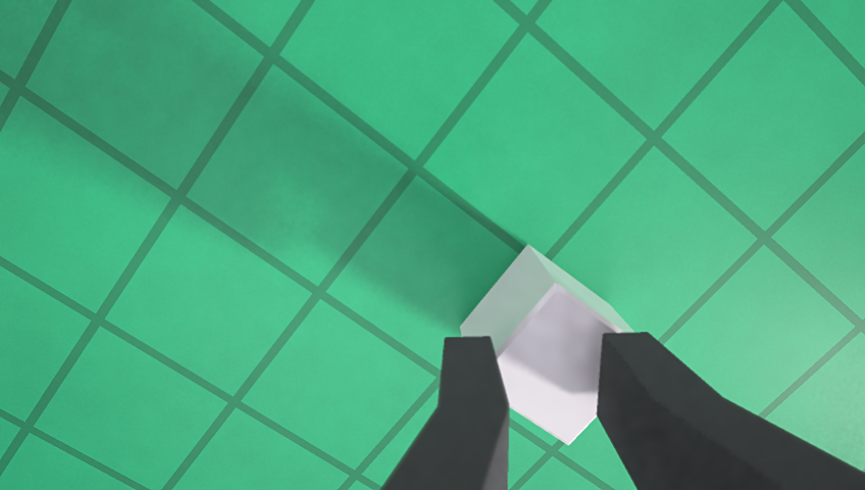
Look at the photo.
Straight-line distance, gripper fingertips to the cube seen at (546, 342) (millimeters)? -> Approximately 7 millimeters.
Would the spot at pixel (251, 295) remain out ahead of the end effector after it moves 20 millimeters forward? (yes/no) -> Yes.
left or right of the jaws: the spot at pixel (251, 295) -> Left.
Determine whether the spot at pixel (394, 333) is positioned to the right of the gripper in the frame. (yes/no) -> No.
